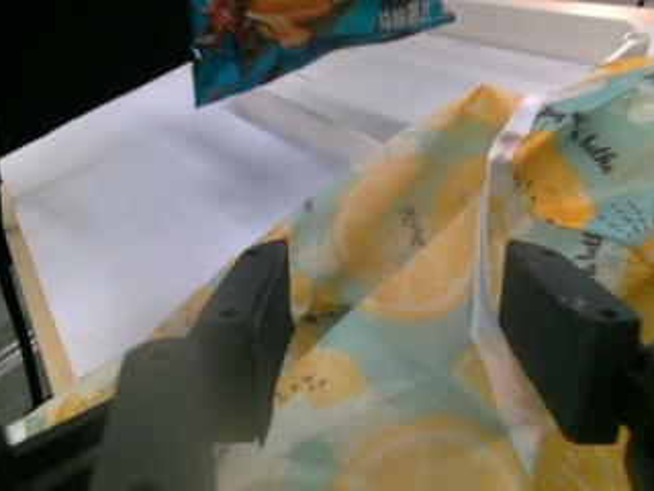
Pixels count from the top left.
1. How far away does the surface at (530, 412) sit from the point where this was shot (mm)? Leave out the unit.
98
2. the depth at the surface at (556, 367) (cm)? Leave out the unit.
7.2
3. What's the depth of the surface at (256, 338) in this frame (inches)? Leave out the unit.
3.0
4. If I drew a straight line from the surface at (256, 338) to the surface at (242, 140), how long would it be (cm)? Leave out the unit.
35.3
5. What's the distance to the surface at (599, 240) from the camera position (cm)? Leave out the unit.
11.3
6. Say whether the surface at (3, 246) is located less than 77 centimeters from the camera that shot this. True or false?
true
